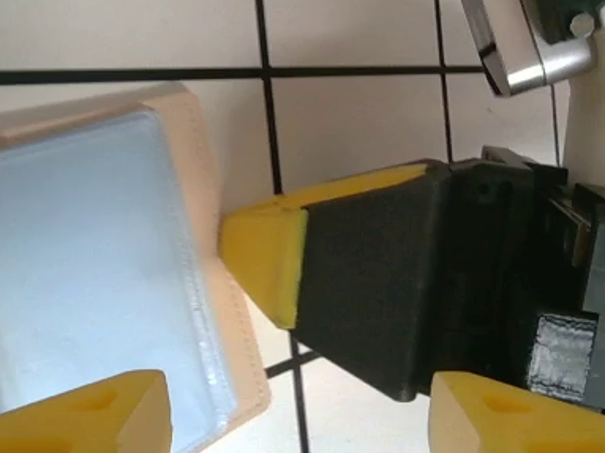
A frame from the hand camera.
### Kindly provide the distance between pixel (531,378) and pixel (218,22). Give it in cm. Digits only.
13

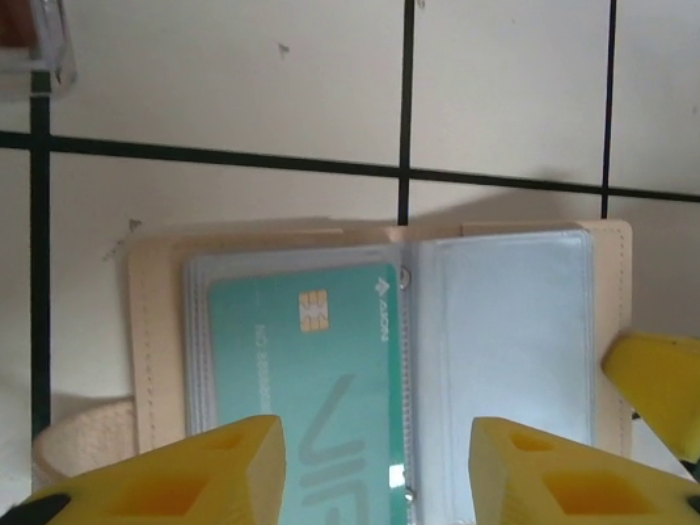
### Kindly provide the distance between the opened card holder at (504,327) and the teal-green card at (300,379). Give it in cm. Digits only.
7

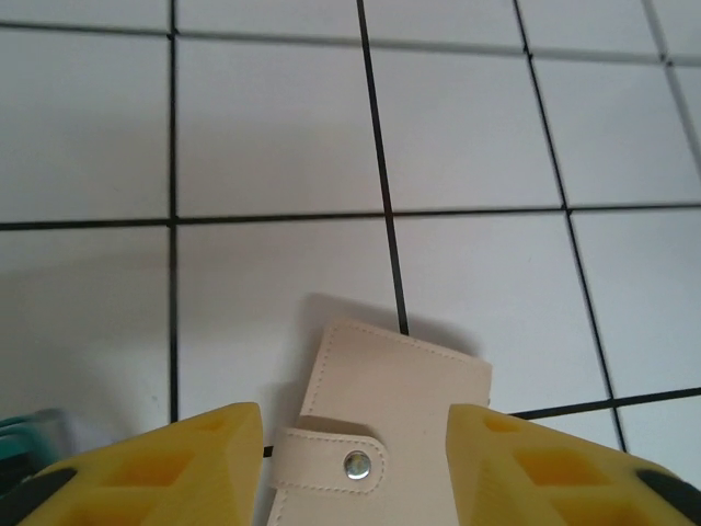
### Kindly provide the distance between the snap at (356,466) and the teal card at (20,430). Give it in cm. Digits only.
13

